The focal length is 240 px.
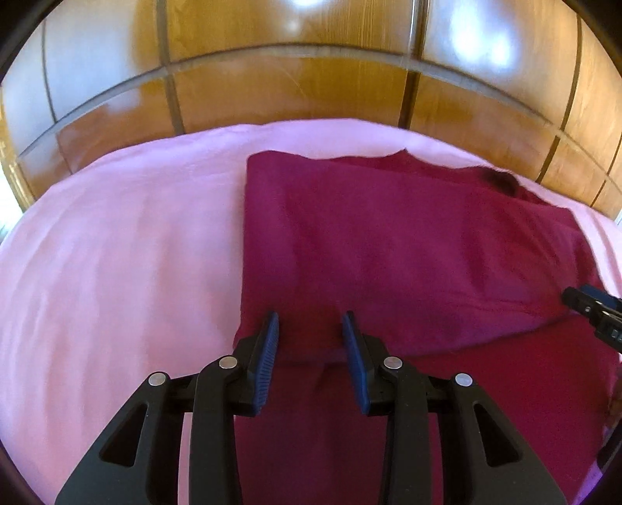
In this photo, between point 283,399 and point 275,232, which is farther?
point 275,232

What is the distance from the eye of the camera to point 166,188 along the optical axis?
8.60 inches

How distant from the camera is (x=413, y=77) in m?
0.264

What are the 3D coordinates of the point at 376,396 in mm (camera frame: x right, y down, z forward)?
(21, 44, 65)

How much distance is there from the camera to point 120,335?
0.119m

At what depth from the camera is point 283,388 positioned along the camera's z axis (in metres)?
0.106

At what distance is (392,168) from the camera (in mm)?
213

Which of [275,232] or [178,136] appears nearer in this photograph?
[275,232]

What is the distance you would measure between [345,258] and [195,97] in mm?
360

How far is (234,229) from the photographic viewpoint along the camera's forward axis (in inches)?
7.08

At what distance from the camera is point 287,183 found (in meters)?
0.171

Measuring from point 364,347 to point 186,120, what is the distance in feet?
1.370

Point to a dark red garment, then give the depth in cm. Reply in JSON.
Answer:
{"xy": [389, 253], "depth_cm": 14.1}

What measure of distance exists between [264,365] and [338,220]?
0.336 ft

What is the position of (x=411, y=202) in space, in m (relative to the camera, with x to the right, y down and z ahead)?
(0.075, -0.040, 0.162)

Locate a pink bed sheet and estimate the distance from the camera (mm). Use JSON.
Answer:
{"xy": [117, 253], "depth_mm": 163}

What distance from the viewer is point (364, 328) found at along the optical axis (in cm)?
12.0

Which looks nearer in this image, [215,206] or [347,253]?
[347,253]

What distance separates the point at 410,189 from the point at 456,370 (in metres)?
0.133
